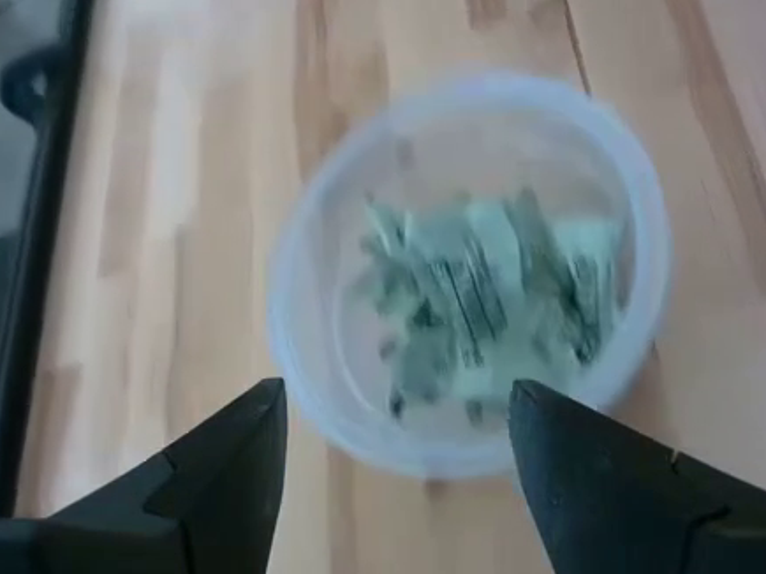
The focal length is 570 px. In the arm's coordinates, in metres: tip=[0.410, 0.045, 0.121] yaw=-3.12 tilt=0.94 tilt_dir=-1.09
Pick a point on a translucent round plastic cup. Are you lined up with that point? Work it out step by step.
Translucent round plastic cup: at (502, 132)
Where the gripper would land, going straight down: (451, 431)
Offset right in the image ≈ 0.022 m
Offset up in the image ≈ 0.081 m
Image right, in the arm's axes = (cos(yaw), sin(yaw)) = (cos(-3.12), sin(-3.12)) = (-1.000, -0.022)
Image up, in the arm's axes = (-sin(yaw), cos(yaw)) = (0.022, -1.000)
Move = offset right × image right + offset up × image up = 0.022 × (-1.000, -0.022) + 0.081 × (0.022, -1.000) = (-0.020, -0.081) m
Goal = tip + move = (0.410, 0.045) + (-0.020, -0.081) = (0.390, -0.036) m
Distance to move = √((-0.020)² + (-0.081)²) = 0.083 m
Lined up (within 0.02 m)? 0.083 ≥ 0.02, so no
